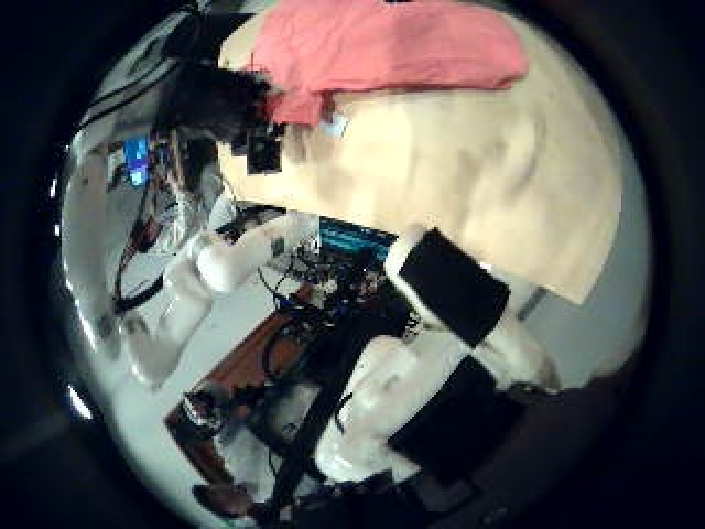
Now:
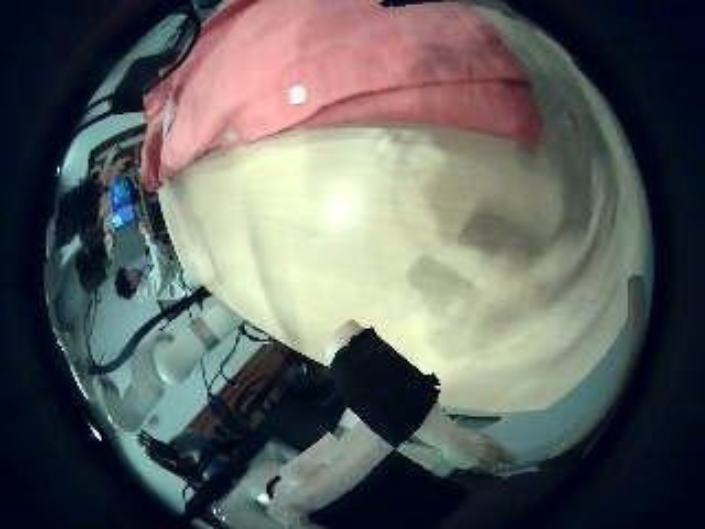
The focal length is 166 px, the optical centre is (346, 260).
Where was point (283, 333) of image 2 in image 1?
[384, 211]
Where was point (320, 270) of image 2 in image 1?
[454, 131]
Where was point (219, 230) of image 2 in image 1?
[351, 114]
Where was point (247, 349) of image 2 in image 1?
[266, 307]
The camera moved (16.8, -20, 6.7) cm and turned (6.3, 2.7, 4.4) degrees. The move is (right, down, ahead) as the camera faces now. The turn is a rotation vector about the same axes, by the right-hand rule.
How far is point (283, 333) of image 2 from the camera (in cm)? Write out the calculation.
Same point in image 1: (384, 211)
Lens distortion: too large to triangulate
Depth by eye ≈ 27.0 cm
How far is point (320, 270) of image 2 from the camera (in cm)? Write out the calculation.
Same point in image 1: (454, 131)
Lens distortion: too large to triangulate
Depth by eye ≈ 14.9 cm
